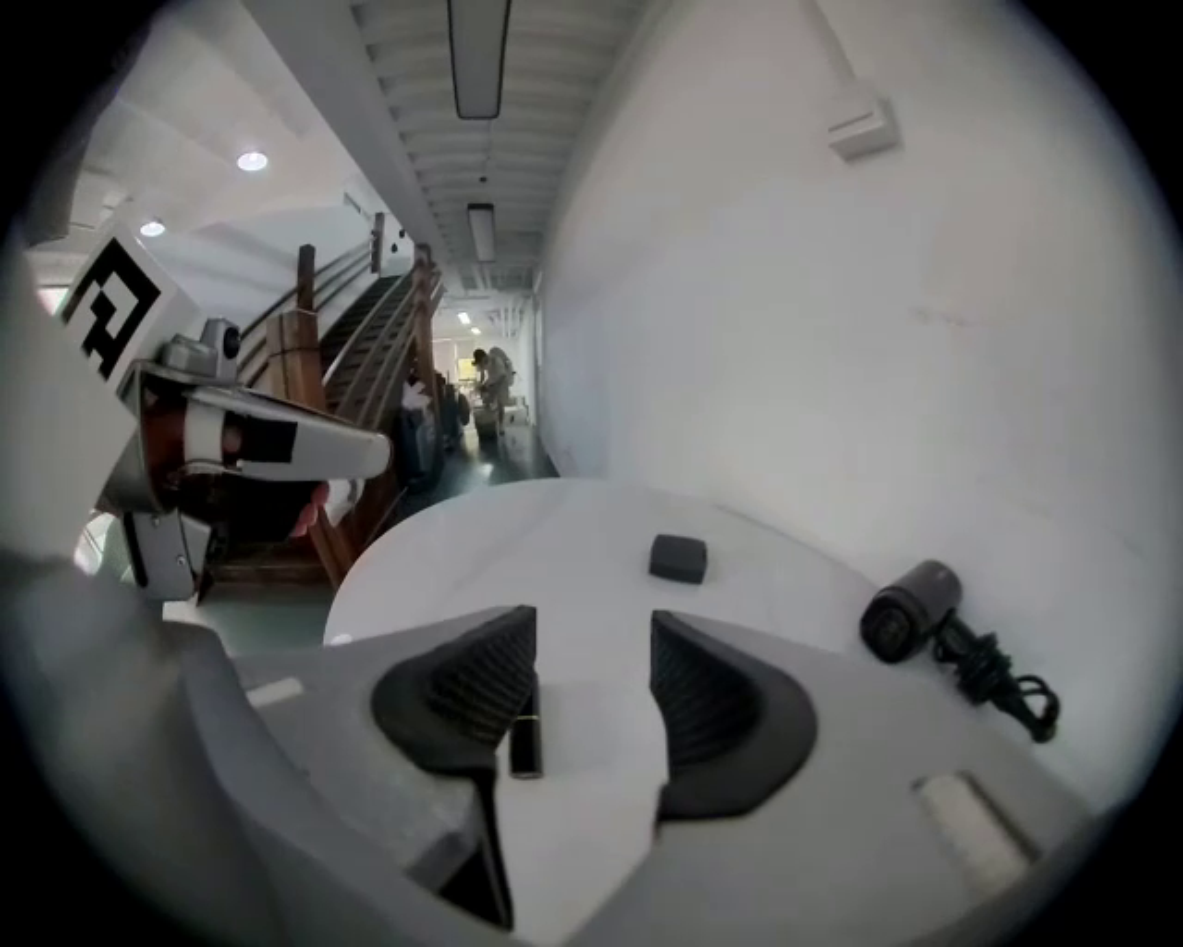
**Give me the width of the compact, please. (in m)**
0.064

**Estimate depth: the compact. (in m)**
0.307

